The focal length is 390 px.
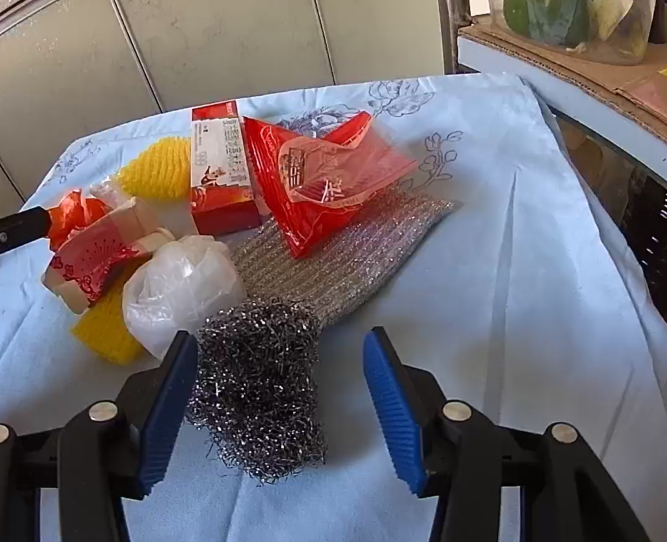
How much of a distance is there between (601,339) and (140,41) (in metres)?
0.814

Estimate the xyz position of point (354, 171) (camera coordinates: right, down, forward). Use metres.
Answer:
(0.012, -0.051, 0.194)

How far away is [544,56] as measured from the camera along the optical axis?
0.274 m

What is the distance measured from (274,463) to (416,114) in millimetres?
260

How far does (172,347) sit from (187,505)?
81 mm

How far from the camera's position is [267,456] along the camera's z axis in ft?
0.408

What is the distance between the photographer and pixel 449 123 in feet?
0.885

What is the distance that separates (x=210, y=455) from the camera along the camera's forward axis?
0.146 metres

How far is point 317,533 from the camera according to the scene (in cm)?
12.0

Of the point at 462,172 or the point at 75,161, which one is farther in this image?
the point at 75,161

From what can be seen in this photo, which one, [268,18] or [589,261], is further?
[268,18]

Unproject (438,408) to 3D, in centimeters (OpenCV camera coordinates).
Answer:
(2.5, 3.2, 8.4)

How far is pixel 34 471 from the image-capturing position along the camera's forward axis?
0.056m

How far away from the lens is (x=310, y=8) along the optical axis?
684mm

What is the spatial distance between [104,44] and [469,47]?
652mm

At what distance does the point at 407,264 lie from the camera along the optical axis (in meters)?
0.200

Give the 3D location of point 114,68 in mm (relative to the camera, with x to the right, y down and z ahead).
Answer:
(-424, -398, 592)

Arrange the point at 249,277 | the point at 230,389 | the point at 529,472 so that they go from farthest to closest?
the point at 249,277 → the point at 230,389 → the point at 529,472

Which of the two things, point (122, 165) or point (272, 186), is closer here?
point (272, 186)

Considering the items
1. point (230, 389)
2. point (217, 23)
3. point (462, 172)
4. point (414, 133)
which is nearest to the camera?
point (230, 389)

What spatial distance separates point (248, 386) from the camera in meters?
0.130

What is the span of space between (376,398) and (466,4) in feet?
1.408

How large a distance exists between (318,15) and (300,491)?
85.3cm
